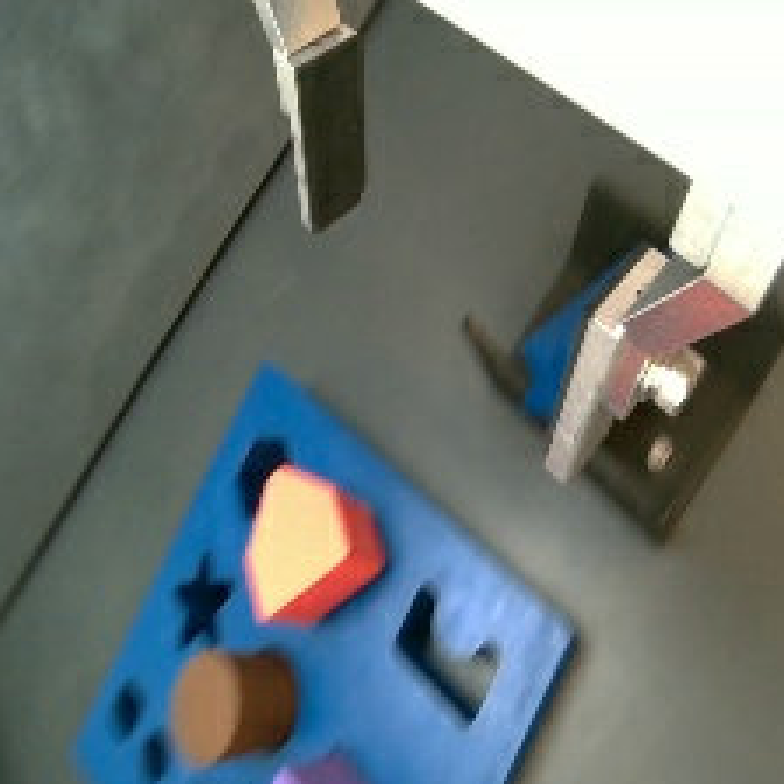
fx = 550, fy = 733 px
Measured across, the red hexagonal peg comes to 65 millimetres.
